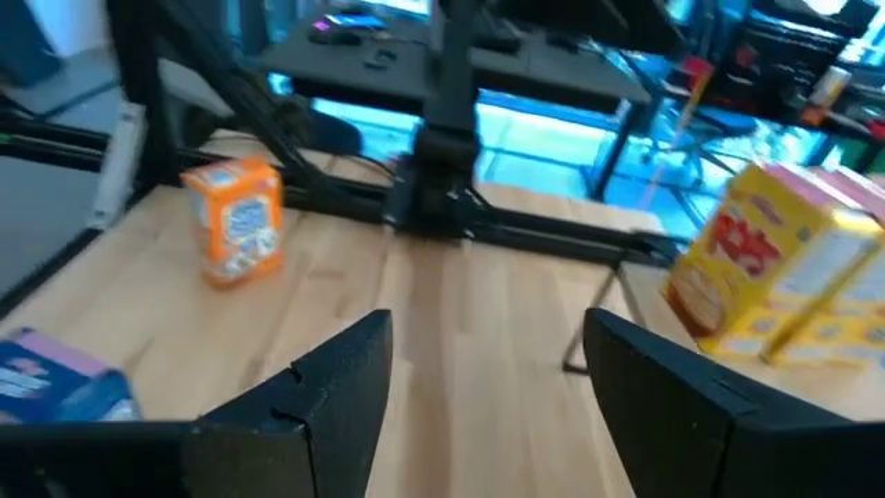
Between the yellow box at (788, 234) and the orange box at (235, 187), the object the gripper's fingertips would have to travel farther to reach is the orange box.
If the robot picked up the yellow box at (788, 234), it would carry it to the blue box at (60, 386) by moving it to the left in the frame.
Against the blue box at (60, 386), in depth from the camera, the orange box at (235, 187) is farther.
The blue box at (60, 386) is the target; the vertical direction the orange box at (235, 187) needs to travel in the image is down.
